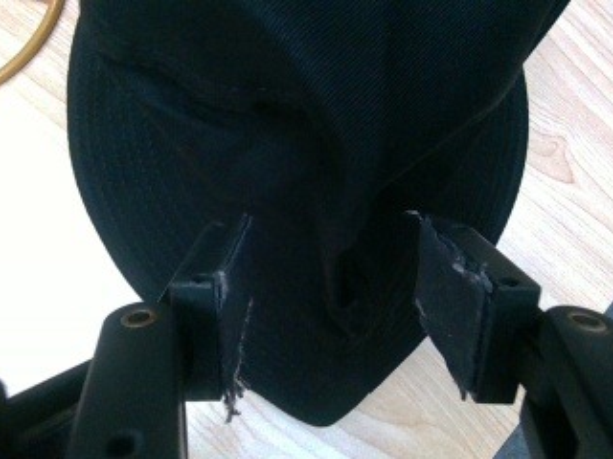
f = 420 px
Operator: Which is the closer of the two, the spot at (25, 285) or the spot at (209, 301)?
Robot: The spot at (209, 301) is nearer the lens.
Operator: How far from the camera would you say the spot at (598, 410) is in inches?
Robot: The depth is 2.0 inches.
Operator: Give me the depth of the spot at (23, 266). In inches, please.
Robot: About 8.1 inches from the camera.
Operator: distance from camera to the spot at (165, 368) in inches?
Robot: 2.3 inches.
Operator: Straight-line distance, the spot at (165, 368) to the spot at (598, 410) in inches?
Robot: 2.2 inches
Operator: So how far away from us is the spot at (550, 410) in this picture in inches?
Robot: About 2.6 inches from the camera.
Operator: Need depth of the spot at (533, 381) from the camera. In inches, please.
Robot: Estimated at 2.8 inches.
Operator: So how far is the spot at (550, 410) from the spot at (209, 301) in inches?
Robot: Estimated: 2.3 inches.
